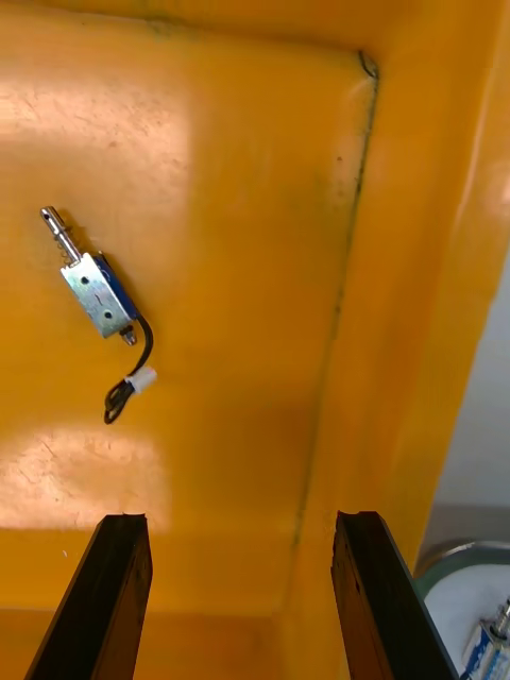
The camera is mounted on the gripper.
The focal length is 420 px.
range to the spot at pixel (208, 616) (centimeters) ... 21.9
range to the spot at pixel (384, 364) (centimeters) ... 13.3
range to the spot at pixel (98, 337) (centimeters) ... 17.4
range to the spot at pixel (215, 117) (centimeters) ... 15.3
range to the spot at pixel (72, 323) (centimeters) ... 17.2
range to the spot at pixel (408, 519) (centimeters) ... 12.7
